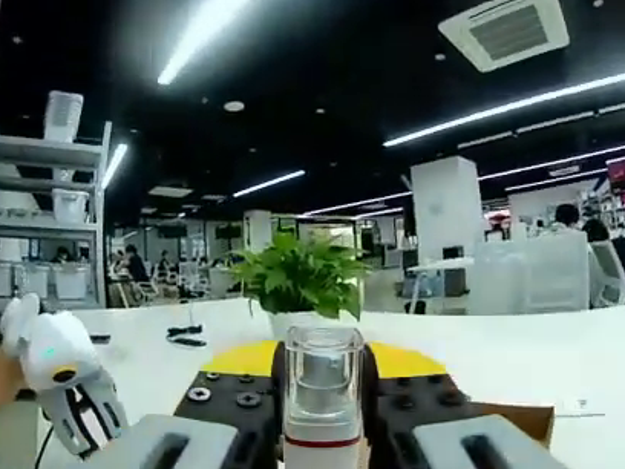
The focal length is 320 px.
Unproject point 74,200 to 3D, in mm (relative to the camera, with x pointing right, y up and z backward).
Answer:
(-1744, 200, -1886)

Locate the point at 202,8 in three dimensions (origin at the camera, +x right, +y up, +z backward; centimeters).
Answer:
(-78.7, 157.5, -177.5)

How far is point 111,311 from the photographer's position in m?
1.35

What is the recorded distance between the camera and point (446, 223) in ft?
17.67

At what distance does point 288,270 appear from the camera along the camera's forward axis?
0.78 meters

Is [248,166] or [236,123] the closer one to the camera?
[236,123]

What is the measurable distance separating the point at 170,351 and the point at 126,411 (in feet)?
1.31

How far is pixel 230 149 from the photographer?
4.54m

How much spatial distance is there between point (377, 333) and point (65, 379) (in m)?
0.92

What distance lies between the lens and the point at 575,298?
2.538ft

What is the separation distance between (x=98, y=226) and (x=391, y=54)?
8.938ft

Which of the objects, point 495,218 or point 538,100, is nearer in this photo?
point 538,100

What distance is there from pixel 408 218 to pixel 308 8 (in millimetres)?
4032

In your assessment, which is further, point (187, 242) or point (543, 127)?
point (187, 242)

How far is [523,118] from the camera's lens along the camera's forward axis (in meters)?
3.75

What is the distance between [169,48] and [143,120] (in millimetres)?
1468

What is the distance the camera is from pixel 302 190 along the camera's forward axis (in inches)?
211.76

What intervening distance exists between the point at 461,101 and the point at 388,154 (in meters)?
1.94

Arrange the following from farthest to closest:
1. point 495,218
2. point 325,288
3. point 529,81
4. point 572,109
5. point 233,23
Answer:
point 495,218, point 572,109, point 529,81, point 233,23, point 325,288

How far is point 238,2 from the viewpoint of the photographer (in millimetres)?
1788

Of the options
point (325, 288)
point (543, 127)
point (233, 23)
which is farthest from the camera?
point (543, 127)

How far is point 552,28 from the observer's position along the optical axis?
1.59 m

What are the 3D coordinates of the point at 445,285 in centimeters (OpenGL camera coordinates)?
(197.8, -80.5, -453.6)
